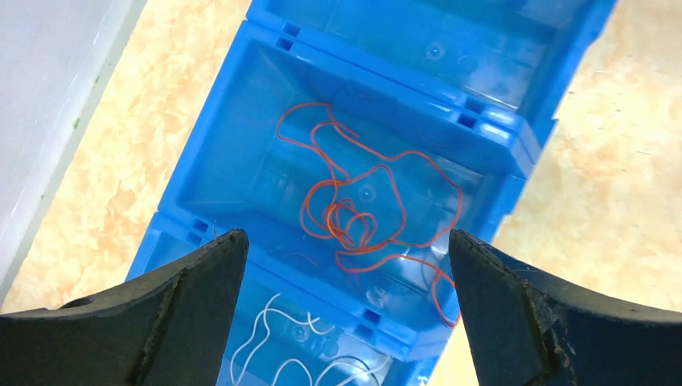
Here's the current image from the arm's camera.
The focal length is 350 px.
To be level with the blue bin seen at (322, 346), the gripper must still advance 2 centimetres.
In the photo, the blue bin seen at (322, 346) is found to the left of the gripper.
